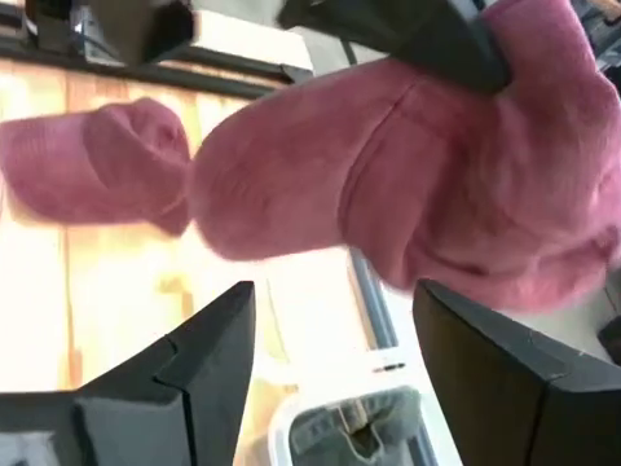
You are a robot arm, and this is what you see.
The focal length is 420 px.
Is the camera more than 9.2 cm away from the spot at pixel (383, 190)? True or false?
true
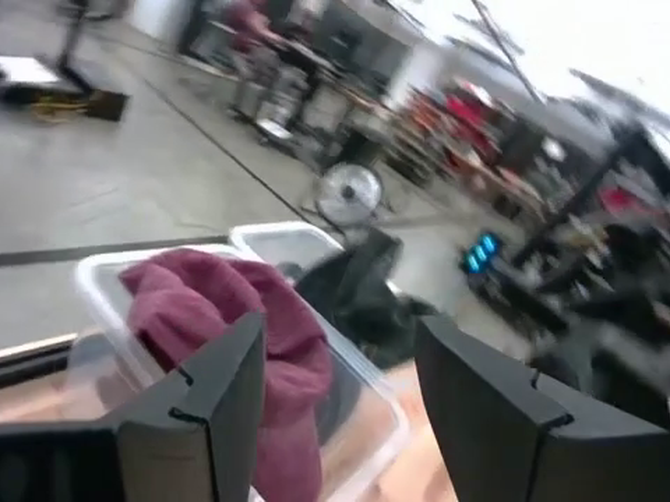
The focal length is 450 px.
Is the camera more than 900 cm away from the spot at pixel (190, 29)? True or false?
false
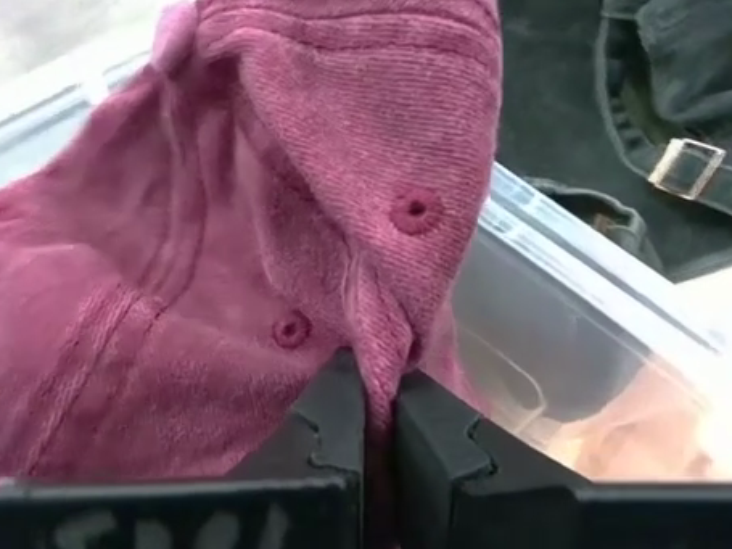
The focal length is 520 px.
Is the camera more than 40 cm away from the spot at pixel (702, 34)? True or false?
false
